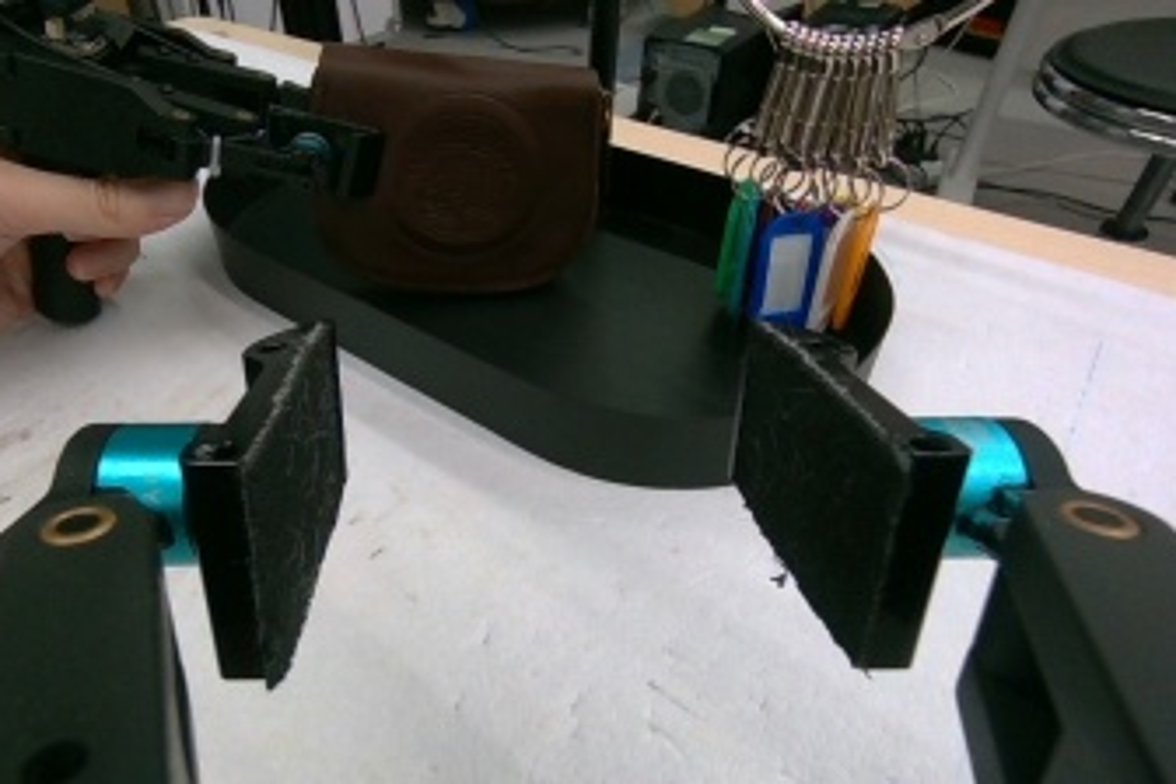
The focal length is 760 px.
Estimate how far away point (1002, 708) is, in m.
0.074
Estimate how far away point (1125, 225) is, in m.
0.917
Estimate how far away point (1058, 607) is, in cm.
6.3
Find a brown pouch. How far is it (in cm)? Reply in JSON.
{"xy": [477, 218], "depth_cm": 28.3}
